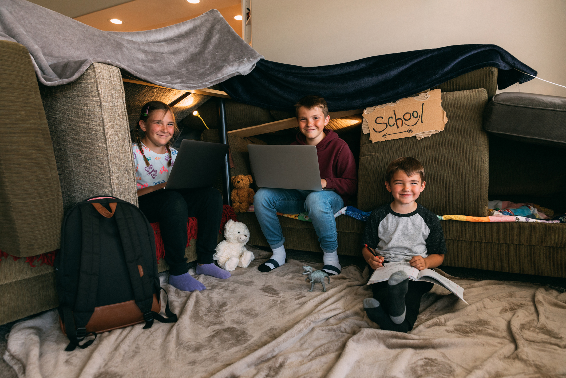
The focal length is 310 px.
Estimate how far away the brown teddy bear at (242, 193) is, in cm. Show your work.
Opposite edges: (242, 174), (242, 212)
True size ≈ 20.0 cm
Apparent size = 212 − 174 = 38 px
Depth = focal length × true size / apparent size = 310 × 20.0 / 38 = 163.2 cm
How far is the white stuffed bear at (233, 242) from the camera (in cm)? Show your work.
Opposite edges: (231, 219), (231, 271)
True size ≈ 24.3 cm
Apparent size = 271 − 219 = 52 px
Depth = focal length × true size / apparent size = 310 × 24.3 / 52 = 144.9 cm
